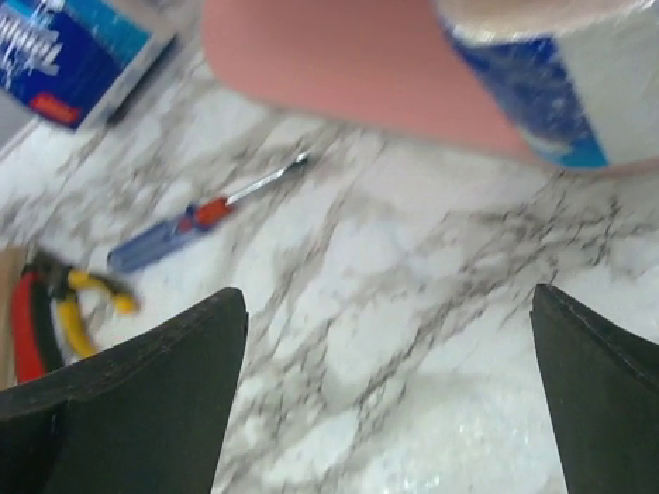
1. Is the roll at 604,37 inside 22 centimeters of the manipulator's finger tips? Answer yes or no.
Yes
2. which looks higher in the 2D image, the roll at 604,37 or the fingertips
The roll at 604,37
